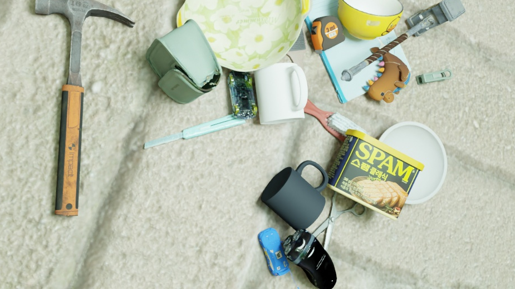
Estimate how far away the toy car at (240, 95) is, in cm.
84.1
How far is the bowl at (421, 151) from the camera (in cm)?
94.4
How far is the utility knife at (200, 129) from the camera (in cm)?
80.6
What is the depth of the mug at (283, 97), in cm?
83.0
